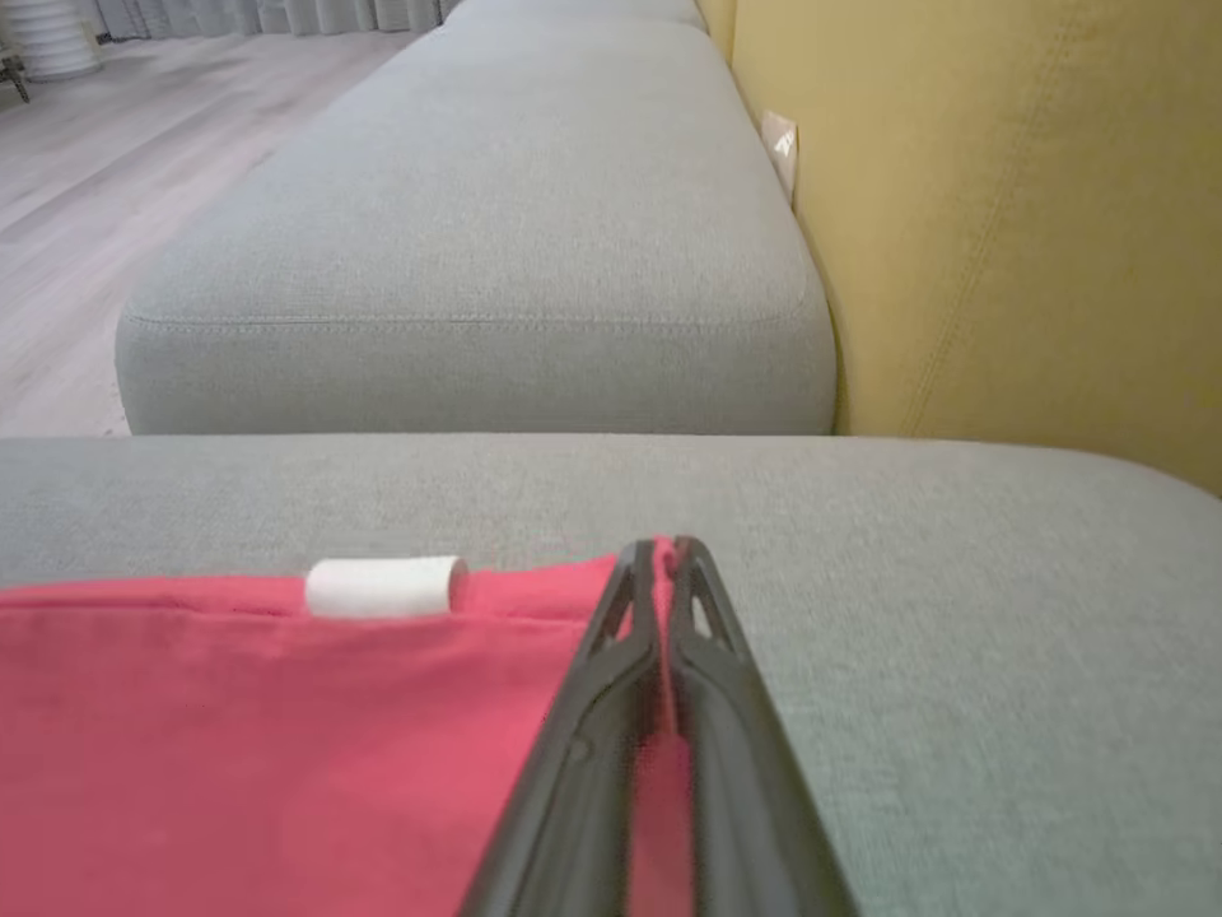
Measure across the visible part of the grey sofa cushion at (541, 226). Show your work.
Physical size ≈ 49.8 cm
Opposite edges: (191, 226), (796, 226)
Apparent size = 796 − 191 = 605 px
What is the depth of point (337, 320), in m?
0.44
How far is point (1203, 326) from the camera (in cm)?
36.7
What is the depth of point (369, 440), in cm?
31.5
